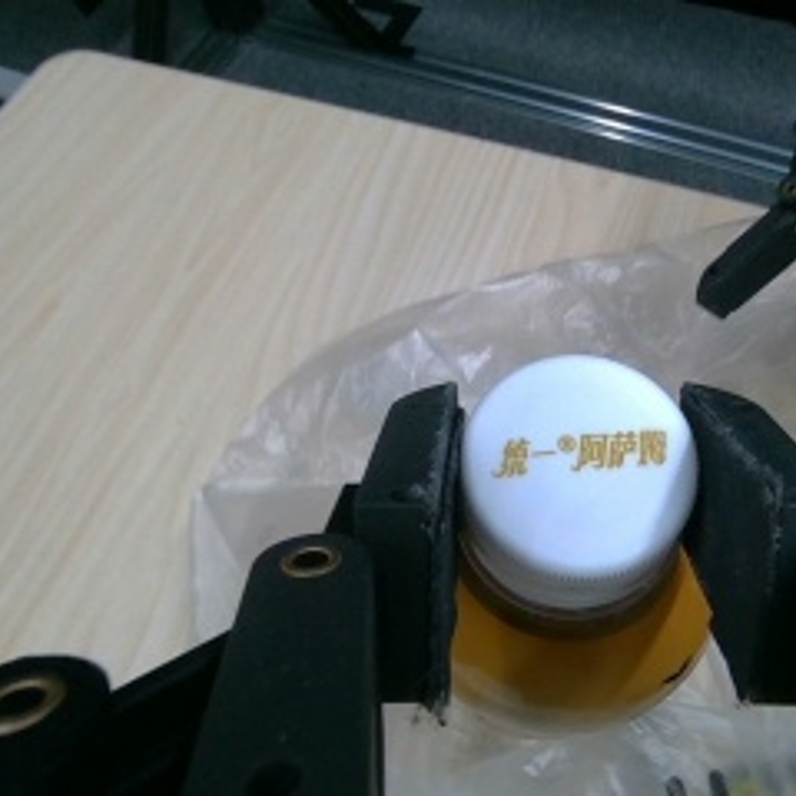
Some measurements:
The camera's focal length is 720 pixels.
**Question:** Estimate the white cap's real width, not how big it looks in the image. In centimeters, please. Round it.
**Answer:** I'd say 3 cm.

**Question:** How far are the white cap at <578, 439> and the bottle at <582, 605> from each other? In centimeters, please. Round it.
**Answer:** Looks like 2 cm.

